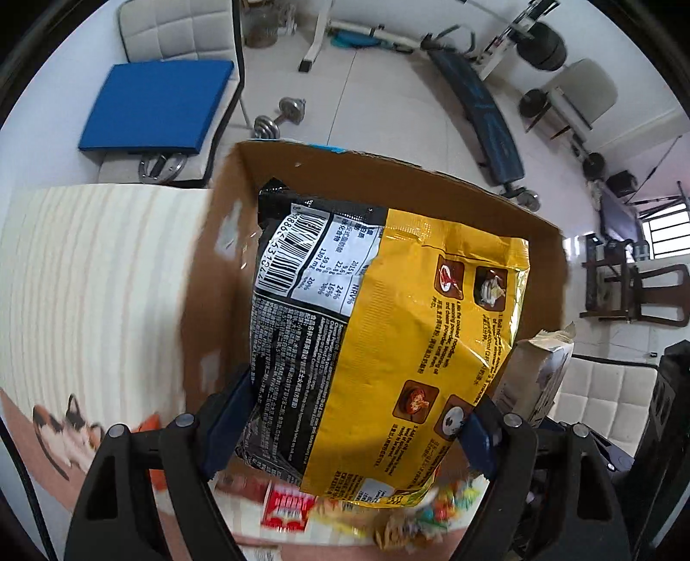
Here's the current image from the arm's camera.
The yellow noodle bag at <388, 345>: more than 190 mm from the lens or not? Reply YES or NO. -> NO
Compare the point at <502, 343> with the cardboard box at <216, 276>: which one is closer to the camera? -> the point at <502, 343>
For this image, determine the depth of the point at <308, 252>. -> 93 mm
